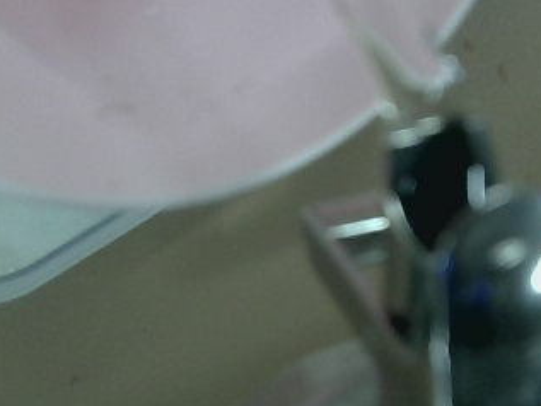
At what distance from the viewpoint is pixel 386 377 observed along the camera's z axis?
0.436 feet

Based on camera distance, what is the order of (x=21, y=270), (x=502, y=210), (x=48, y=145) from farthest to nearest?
(x=21, y=270)
(x=502, y=210)
(x=48, y=145)

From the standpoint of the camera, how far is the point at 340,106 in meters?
0.091

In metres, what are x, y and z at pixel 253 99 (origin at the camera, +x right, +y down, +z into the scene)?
(-0.002, -0.012, 0.097)

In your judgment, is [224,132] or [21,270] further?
[21,270]

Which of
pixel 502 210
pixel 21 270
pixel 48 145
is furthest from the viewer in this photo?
pixel 21 270

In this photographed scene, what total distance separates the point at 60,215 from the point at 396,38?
4.51 inches

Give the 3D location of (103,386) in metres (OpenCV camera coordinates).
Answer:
(-0.058, 0.064, 0.275)

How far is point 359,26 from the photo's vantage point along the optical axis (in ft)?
0.316

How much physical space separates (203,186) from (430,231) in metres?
0.042

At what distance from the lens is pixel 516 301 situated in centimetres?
10.8

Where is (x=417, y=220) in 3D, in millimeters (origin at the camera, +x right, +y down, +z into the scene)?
(22, 3, 115)

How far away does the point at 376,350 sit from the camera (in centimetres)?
13.2

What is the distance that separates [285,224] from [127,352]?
70 millimetres

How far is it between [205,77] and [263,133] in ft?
0.047

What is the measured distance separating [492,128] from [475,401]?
18.3 centimetres

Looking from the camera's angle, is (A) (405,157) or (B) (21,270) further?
(B) (21,270)

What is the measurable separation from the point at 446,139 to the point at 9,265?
0.117 m

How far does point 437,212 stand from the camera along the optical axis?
11.0 centimetres

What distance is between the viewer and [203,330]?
0.280m

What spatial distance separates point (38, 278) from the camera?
19.2cm

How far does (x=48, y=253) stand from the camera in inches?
7.48

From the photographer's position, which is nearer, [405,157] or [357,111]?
[357,111]
